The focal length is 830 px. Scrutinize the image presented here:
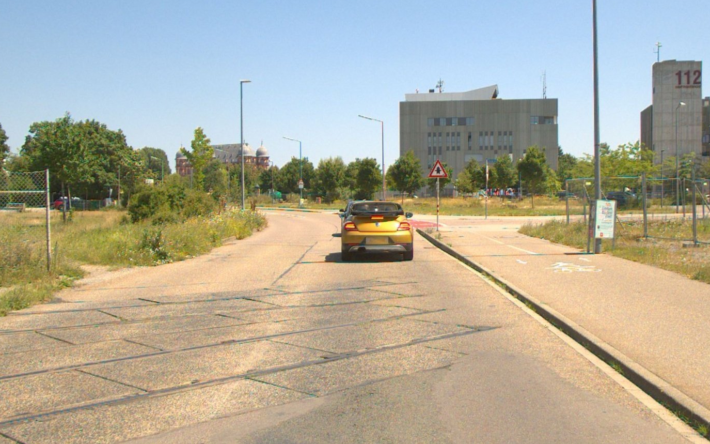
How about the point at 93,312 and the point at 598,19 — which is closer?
the point at 93,312

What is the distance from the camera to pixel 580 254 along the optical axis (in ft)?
64.6

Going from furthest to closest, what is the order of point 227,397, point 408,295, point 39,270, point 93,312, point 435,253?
point 435,253 > point 39,270 > point 408,295 > point 93,312 > point 227,397

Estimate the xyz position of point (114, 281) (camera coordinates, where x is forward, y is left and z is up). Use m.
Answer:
(16.22, 4.59, -1.09)

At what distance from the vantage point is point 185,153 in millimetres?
50413

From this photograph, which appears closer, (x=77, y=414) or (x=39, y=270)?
(x=77, y=414)

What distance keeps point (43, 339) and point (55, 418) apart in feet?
12.0

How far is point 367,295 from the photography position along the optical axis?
13505 mm

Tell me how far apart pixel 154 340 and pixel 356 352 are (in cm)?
244

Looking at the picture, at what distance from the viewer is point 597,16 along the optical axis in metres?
19.8

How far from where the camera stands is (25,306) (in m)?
12.1

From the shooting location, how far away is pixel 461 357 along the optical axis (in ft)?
26.9

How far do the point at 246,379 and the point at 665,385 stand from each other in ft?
11.5

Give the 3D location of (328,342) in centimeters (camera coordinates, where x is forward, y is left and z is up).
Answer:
(931, 29, -127)

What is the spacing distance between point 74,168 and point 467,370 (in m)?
39.5

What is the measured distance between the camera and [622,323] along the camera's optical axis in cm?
936

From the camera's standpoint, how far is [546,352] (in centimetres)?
831

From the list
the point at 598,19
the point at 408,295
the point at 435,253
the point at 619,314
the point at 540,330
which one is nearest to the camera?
the point at 540,330

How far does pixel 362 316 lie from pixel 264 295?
9.40 feet

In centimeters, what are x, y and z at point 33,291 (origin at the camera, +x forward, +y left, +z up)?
(1295, 487, -100)

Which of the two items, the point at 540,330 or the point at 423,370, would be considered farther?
the point at 540,330

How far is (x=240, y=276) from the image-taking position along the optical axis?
1707cm

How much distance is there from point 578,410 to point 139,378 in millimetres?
3786
